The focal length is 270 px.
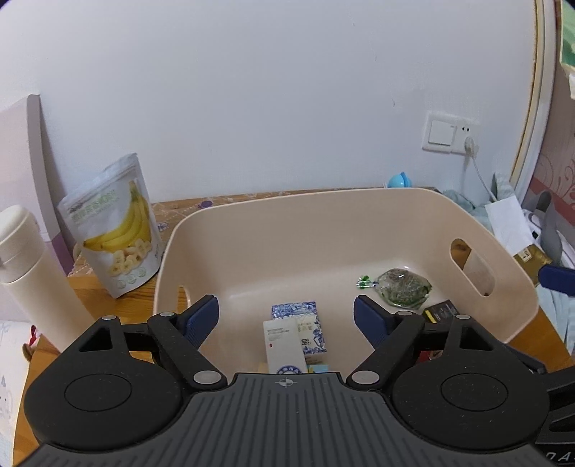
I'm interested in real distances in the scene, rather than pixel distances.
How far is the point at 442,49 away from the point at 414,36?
75mm

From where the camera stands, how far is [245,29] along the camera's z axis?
0.332 m

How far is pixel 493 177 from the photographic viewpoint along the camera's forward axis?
0.578 metres

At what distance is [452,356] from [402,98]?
1.679 ft

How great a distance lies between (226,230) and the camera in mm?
261

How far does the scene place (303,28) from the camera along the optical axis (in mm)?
342

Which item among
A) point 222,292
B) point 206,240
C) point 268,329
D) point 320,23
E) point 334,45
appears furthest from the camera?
point 334,45

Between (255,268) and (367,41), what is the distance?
0.421m

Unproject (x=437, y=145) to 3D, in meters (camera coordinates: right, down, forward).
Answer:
(0.334, -0.199, 0.501)

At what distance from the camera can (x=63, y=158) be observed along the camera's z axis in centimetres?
38.5

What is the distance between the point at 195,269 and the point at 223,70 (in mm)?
326

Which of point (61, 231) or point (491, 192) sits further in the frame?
point (491, 192)

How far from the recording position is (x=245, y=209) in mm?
254

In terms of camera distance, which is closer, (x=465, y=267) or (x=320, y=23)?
(x=465, y=267)

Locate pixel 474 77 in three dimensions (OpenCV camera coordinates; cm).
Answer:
(41.9, -35.3, 40.8)

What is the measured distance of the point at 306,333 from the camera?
24.4 cm

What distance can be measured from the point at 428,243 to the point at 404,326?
0.254 m

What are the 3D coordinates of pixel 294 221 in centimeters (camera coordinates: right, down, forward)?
(0.9, -1.5, 27.5)

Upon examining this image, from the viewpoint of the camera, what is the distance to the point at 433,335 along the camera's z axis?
0.083 m

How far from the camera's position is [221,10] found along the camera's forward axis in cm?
30.3

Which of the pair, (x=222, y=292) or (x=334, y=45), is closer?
(x=222, y=292)

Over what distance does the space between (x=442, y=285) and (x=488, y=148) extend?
0.504 m

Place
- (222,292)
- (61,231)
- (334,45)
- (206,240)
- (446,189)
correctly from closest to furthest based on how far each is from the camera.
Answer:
(206,240) < (222,292) < (334,45) < (61,231) < (446,189)
